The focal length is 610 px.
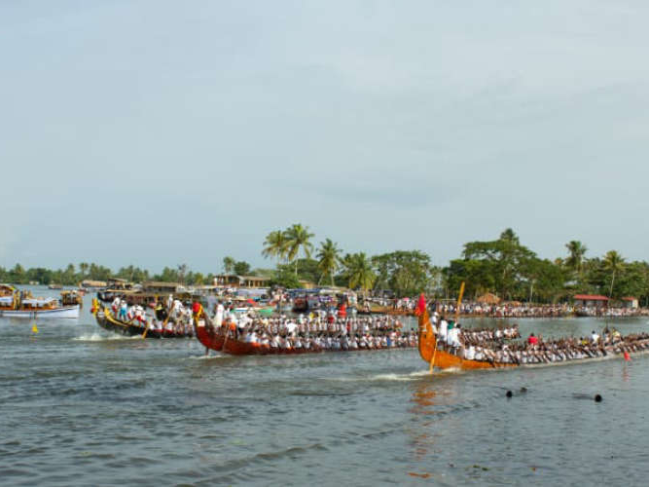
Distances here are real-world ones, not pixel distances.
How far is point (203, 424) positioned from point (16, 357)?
17172 millimetres

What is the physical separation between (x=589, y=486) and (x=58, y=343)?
33.6m

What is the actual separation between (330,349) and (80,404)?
1935cm

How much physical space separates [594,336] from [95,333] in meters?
35.8

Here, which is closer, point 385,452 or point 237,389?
point 385,452

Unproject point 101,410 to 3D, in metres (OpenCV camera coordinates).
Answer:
(-7.19, 5.39, 19.68)

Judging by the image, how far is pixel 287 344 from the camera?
3539 centimetres

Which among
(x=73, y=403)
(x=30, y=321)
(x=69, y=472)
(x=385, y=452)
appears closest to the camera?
(x=69, y=472)

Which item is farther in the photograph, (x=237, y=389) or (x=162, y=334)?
(x=162, y=334)

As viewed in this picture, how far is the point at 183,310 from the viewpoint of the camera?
46.3 metres

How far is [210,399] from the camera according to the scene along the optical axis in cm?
2201

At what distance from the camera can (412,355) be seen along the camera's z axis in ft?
125

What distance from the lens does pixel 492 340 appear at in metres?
46.1

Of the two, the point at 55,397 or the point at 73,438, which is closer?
the point at 73,438

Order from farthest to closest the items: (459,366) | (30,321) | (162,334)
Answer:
(30,321) → (162,334) → (459,366)

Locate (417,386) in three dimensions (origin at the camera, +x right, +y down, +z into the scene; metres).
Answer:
(3.99, 6.09, 26.10)

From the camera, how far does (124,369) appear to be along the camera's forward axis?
27.9m

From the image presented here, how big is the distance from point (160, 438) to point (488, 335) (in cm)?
3523

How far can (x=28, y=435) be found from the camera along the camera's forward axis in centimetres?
1661

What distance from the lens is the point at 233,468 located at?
14713mm

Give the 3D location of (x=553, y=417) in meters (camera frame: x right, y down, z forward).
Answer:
(7.98, 6.07, 21.37)

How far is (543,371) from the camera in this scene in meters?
32.4

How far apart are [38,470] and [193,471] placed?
3.50 meters
